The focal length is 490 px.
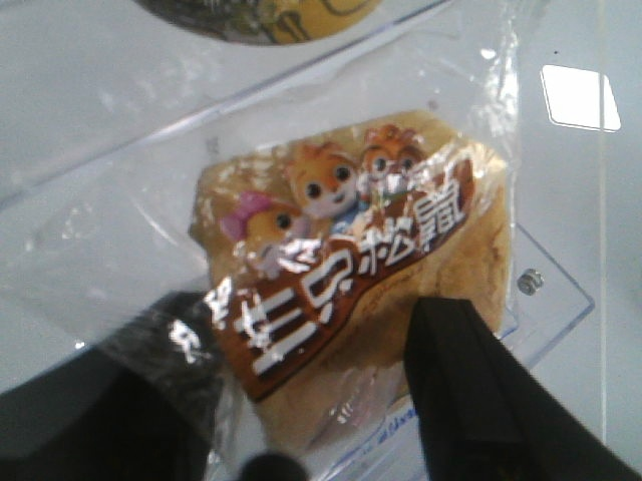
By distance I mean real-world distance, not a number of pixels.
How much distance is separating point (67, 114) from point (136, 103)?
0.135 feet

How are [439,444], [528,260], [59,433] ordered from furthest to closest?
[528,260] > [439,444] > [59,433]

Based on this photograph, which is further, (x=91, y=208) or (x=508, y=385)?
(x=91, y=208)

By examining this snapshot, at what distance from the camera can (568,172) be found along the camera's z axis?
13.73 inches

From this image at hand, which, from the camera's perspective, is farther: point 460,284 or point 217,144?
point 217,144

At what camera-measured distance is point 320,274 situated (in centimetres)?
9.6

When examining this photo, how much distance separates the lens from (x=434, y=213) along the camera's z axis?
110 mm

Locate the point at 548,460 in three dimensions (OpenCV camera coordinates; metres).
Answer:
(0.031, 0.033, 0.067)

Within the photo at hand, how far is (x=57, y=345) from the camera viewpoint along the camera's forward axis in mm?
242

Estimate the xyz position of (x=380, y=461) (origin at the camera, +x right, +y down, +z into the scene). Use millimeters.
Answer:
(29, 119, 242)

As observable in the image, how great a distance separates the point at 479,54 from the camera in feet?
1.288

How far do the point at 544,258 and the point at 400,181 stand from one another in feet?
0.802

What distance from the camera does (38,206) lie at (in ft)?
0.904

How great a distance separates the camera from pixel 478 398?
80 mm

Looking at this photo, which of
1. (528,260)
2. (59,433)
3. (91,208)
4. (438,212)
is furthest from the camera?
(528,260)

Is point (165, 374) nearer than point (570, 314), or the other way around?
point (165, 374)

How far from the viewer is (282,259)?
9.3 centimetres

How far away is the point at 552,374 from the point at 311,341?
0.756 ft

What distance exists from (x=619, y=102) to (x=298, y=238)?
39.2 centimetres

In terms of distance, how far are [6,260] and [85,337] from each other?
0.200 ft

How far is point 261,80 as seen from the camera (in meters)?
0.344

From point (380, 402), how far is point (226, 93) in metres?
0.264

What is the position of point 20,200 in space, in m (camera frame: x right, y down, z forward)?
(-0.168, -0.010, 0.276)
